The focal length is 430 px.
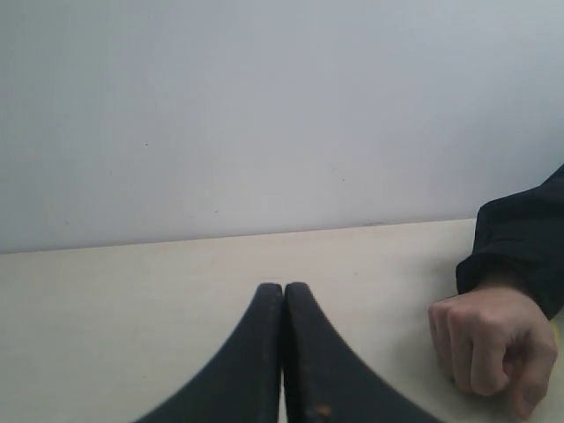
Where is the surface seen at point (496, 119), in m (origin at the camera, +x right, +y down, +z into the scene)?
(0.332, -0.115, 0.671)

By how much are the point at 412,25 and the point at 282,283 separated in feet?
1.318

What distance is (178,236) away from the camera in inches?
29.06

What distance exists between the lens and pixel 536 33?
0.626m

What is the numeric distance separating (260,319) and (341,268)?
51.8 centimetres

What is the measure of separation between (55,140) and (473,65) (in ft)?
2.094

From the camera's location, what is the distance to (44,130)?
669 mm

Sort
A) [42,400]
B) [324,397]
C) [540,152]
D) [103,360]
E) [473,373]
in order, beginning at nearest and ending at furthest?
[324,397] → [473,373] → [42,400] → [103,360] → [540,152]

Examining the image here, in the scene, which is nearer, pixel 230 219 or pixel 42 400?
pixel 42 400

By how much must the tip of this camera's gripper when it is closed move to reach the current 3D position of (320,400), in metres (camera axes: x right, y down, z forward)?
(0.004, -0.003, -0.054)

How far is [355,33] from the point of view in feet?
2.028

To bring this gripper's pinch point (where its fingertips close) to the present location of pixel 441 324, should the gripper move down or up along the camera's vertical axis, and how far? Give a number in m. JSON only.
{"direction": "down", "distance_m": 0.080}

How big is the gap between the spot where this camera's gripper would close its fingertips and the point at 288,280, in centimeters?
46.6

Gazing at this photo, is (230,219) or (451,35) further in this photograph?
(230,219)

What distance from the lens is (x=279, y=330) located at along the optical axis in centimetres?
9.5

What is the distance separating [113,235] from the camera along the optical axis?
2.420ft

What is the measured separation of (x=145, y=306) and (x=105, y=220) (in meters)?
0.237

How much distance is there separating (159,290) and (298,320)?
526 mm

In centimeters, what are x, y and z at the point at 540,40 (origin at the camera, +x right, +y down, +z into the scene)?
(37.4, -22.1, 62.9)

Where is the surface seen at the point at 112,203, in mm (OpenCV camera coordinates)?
(-275, 15, 715)

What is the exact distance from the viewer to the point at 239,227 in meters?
0.732

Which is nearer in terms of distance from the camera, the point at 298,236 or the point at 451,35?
the point at 451,35

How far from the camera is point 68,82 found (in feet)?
2.105

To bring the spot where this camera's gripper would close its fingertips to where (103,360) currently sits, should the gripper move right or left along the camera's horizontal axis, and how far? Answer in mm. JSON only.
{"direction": "left", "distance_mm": 186}

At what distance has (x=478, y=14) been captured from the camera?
61.3cm

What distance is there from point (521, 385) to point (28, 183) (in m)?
0.711

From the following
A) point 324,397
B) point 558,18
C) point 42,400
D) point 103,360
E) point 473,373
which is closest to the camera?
point 324,397
